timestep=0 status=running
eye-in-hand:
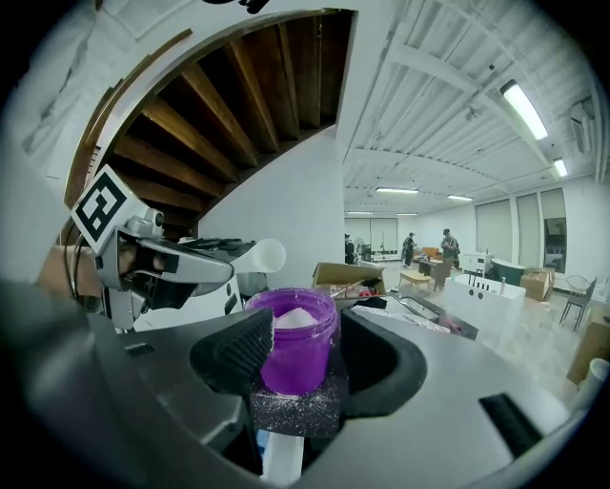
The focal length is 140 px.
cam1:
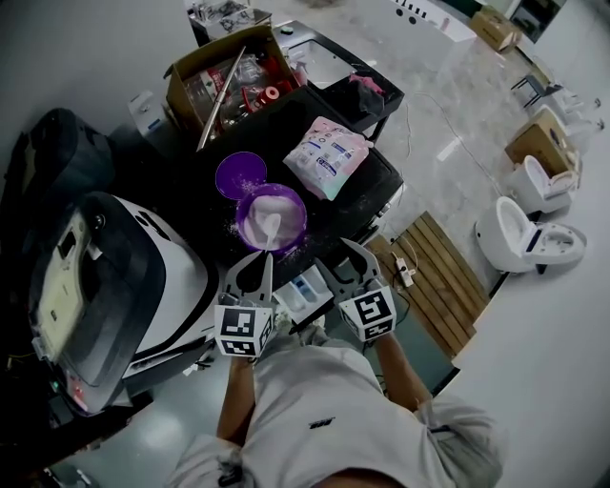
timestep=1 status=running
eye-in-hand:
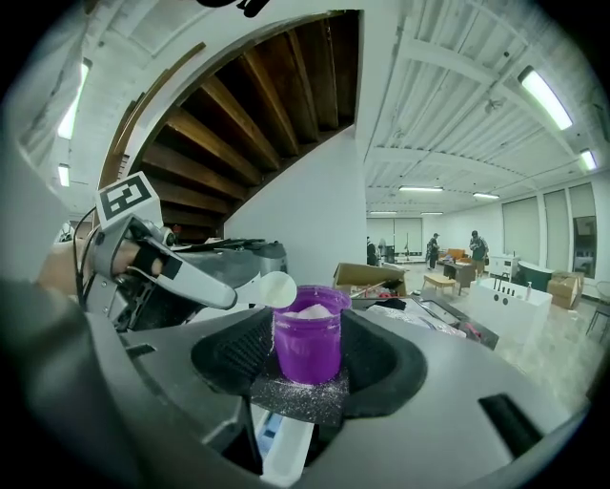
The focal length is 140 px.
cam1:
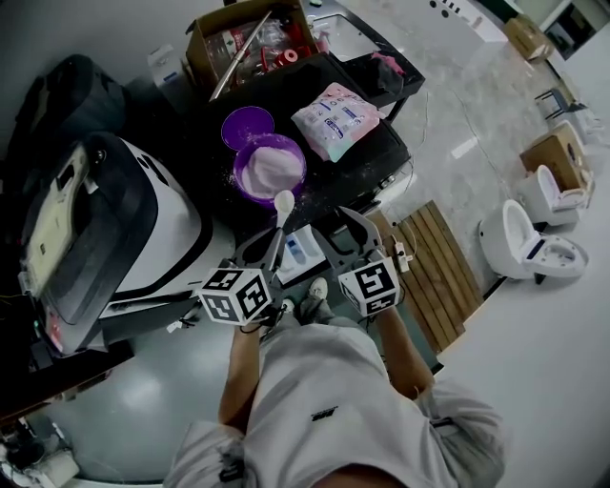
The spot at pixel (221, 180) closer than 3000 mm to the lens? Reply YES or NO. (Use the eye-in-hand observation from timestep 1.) YES.
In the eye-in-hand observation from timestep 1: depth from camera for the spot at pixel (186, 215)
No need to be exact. About 1298 mm.
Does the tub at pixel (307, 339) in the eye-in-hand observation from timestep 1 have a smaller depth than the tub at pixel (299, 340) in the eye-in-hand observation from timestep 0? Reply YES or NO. NO.
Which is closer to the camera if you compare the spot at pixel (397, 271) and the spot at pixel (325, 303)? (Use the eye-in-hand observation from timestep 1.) The spot at pixel (325, 303).
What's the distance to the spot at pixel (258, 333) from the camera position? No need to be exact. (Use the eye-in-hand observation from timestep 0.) About 73 mm.
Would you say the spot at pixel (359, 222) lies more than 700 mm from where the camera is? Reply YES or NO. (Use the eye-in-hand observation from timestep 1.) YES.
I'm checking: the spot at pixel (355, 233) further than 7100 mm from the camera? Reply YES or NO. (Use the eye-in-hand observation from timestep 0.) NO.
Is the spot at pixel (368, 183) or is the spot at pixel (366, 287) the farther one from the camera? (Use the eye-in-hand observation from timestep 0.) The spot at pixel (368, 183).
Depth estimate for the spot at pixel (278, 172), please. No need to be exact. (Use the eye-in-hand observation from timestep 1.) About 1591 mm.
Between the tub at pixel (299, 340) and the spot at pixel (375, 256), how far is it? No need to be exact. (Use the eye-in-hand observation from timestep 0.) About 4865 mm.
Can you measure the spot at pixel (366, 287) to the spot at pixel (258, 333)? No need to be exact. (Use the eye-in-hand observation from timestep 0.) About 1169 mm.
